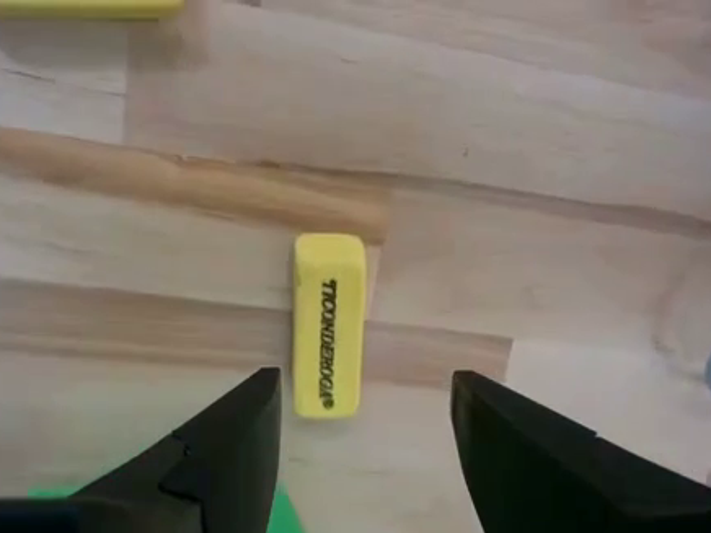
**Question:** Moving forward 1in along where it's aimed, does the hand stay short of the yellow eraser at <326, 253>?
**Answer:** yes

